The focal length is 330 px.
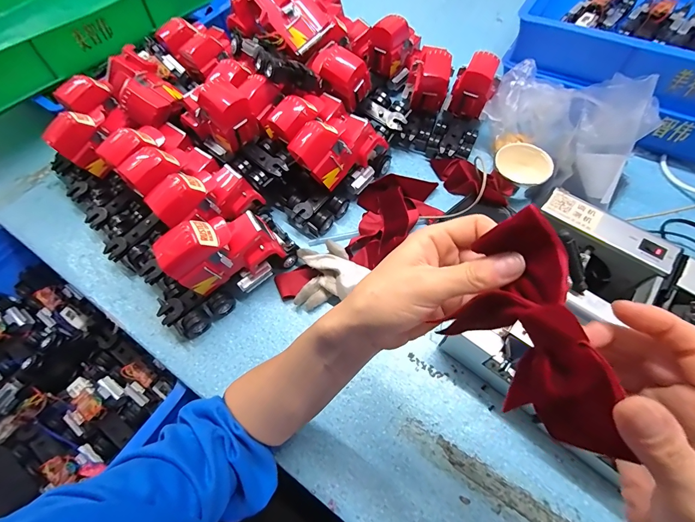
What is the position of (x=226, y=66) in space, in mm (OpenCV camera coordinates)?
(-194, -312, 532)

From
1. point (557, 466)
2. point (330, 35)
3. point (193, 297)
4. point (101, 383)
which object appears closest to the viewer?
point (557, 466)

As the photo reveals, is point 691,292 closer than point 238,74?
Yes

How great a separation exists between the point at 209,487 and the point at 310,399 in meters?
0.096

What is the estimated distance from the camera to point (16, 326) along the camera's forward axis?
551 mm

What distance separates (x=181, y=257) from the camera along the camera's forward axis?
1.210 feet

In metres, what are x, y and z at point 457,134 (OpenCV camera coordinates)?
(0.185, -0.213, 0.559)

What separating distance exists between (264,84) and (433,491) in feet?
1.890

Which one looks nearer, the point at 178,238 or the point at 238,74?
the point at 178,238

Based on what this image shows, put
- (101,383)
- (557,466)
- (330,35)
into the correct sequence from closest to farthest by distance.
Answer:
1. (557,466)
2. (101,383)
3. (330,35)

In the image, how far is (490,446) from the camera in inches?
14.50

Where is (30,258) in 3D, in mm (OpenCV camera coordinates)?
(-592, -5, 619)

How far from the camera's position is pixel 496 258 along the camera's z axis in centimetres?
19.1

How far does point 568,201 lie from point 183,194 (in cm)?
43.7

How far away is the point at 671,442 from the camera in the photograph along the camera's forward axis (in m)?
0.130

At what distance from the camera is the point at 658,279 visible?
303 millimetres

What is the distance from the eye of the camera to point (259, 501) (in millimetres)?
304

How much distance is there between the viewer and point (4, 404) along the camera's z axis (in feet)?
1.571

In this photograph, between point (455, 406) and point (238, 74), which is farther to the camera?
point (238, 74)

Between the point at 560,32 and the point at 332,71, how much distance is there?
13.59 inches

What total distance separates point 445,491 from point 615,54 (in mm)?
616

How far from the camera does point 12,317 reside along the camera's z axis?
1.848 feet

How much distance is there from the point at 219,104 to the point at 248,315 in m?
0.303
